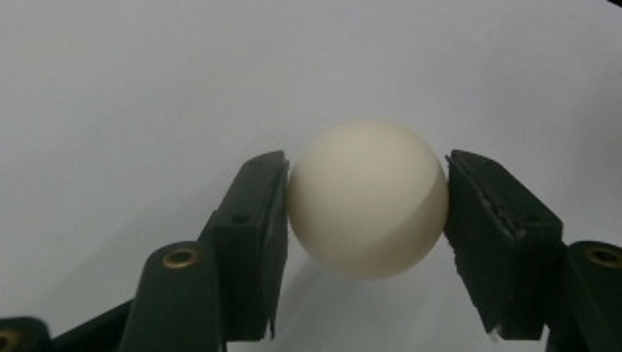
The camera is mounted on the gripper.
<question>Which is further into the scene, pixel [430, 214] or pixel [451, 88]? Reply in plain English.</question>
<answer>My answer is pixel [451, 88].</answer>
<question>which one closer to camera, pixel [484, 281] or pixel [16, 119]? Reply in plain English.</question>
<answer>It looks like pixel [484, 281] is nearer.</answer>
<question>depth from camera for pixel [302, 37]
Roughly is fine. Reply in plain English.</question>
<answer>21cm from the camera.</answer>
<question>At what distance from the camera does pixel [109, 271] appear? Roughly is fine. Reply in plain English.</question>
<answer>Looks like 14cm.</answer>
